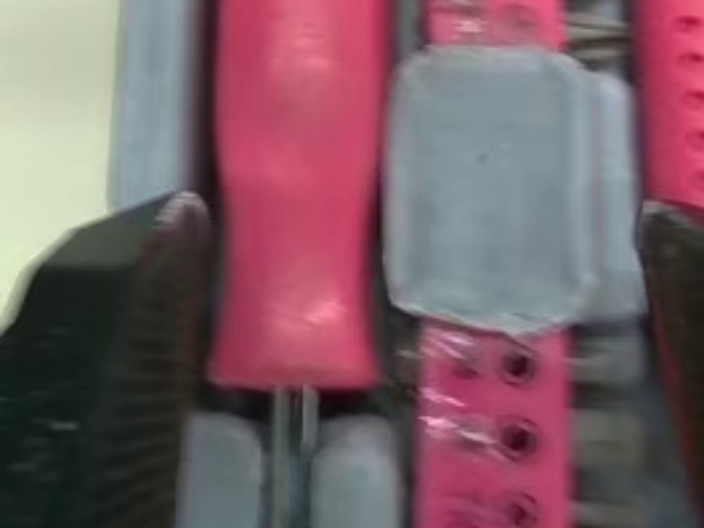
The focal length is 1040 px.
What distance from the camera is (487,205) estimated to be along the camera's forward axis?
11.6 centimetres

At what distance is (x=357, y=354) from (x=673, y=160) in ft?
0.134

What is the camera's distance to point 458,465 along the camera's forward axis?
4.43 inches

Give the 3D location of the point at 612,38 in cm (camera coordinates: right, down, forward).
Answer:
(3.1, -2.7, 12.1)

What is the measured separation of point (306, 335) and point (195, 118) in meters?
0.030

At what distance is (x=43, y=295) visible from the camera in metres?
0.081

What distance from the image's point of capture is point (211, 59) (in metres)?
0.127

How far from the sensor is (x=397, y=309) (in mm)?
118

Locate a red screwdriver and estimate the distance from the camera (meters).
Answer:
[298, 35], 0.120 meters

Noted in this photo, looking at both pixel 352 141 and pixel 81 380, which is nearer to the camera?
pixel 81 380

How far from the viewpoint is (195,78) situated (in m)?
0.124

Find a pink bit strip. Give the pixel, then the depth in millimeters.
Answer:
(482, 35), 119 millimeters

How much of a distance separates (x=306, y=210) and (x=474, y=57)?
26mm

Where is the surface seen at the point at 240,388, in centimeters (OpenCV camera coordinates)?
(-1.2, 1.4, 11.7)

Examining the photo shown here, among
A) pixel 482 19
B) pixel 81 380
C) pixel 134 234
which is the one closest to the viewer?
pixel 81 380

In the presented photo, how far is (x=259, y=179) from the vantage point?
116 millimetres

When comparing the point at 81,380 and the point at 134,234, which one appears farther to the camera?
the point at 134,234

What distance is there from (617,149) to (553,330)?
0.022 metres

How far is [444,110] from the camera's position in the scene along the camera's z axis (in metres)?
0.117
